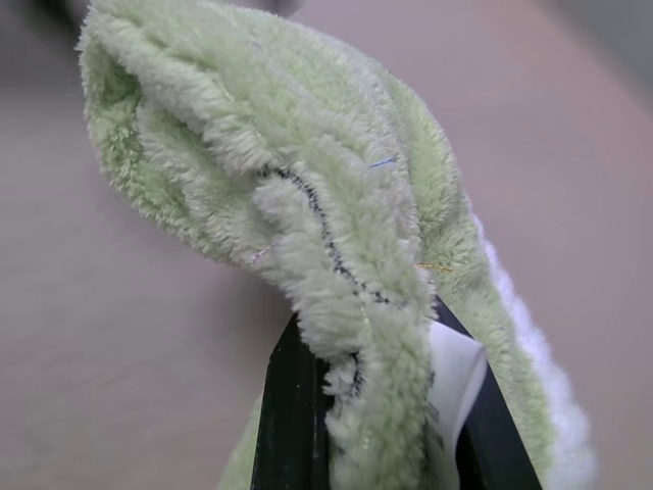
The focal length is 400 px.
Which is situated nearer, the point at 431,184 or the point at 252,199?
the point at 252,199

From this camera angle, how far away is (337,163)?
6.4cm

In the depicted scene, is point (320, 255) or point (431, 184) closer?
point (320, 255)

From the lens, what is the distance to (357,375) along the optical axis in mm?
60

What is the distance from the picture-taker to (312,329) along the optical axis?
0.061 metres

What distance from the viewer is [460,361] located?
0.060 metres

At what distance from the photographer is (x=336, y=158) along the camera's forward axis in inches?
2.53

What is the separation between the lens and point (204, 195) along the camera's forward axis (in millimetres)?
75

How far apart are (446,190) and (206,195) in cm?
6.9

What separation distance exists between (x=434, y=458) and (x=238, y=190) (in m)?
0.054

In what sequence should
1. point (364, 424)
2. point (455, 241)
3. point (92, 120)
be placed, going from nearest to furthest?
point (364, 424)
point (92, 120)
point (455, 241)

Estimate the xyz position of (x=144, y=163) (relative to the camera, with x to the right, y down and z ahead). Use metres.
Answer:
(-0.036, -0.017, 0.082)

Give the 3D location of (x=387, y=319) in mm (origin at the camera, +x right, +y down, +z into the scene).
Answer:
(10, 11, 61)

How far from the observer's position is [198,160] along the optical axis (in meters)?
0.074

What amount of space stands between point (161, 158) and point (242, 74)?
0.024 m

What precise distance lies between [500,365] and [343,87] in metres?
0.086

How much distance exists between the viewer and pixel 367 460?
0.059 m

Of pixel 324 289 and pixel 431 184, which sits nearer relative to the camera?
pixel 324 289

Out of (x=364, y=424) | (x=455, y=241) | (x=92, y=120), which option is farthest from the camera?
(x=455, y=241)

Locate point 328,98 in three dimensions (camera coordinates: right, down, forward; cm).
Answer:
(0.1, -2.7, 7.3)

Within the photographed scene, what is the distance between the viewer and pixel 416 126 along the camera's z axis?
4.54 inches
